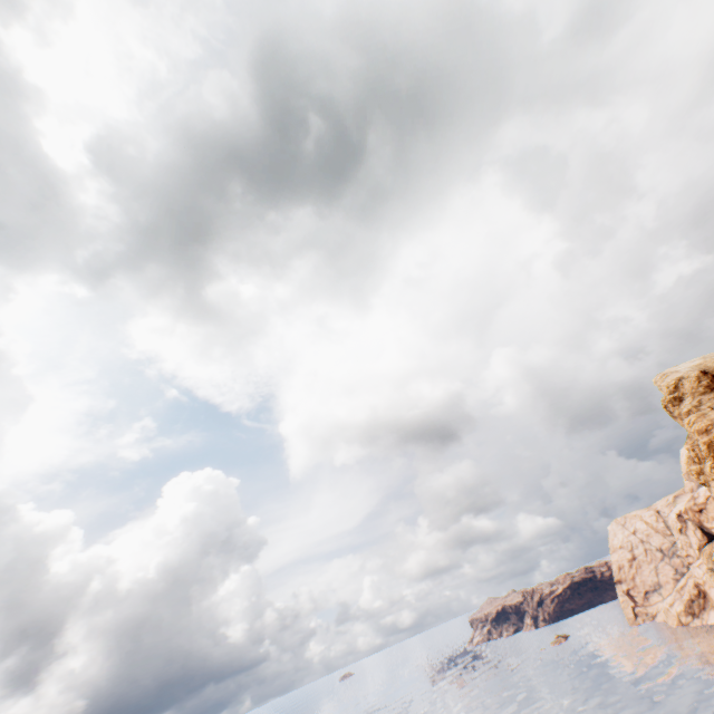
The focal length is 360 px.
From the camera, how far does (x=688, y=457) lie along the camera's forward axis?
167 feet

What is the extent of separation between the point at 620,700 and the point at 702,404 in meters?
66.1

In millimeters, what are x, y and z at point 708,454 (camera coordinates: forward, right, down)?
(44000, 43381, 12031)

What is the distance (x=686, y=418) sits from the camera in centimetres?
5094

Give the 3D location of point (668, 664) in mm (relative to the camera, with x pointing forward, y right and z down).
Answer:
(78625, 68674, 67691)

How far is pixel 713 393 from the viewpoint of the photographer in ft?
168

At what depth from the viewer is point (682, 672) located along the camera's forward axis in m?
72.8

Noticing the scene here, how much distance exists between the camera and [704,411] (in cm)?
4981

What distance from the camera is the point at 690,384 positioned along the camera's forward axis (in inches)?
2121

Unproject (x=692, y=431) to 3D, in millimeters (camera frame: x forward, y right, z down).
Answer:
(49562, 46542, 10300)

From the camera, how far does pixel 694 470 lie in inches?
1946

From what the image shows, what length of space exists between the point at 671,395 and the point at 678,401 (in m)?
1.23

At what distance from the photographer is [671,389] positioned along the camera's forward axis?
5609 cm

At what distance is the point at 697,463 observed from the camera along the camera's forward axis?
4875 centimetres
